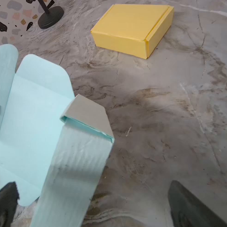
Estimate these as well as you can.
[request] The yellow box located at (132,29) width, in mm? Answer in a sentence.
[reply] The true width of the yellow box located at (132,29) is 157 millimeters.
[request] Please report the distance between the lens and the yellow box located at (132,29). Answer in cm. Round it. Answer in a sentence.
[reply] The camera sees the yellow box located at (132,29) at a depth of 32 centimeters.
